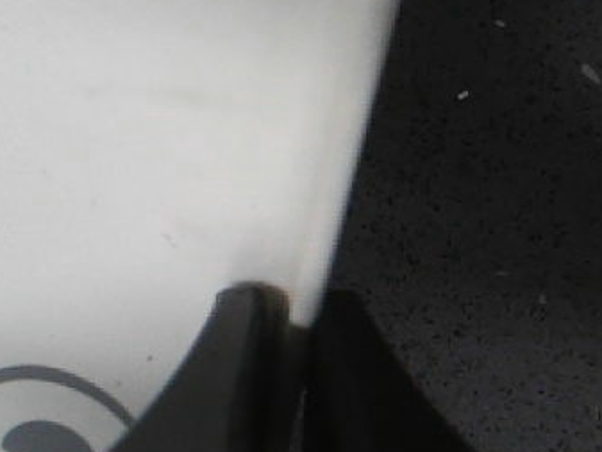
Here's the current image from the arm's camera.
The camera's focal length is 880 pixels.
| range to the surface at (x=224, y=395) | 9.0cm |
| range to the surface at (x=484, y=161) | 26.5cm |
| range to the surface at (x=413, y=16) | 26.3cm |
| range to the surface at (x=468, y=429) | 27.4cm |
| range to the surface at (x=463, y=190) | 26.7cm |
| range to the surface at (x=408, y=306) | 27.2cm |
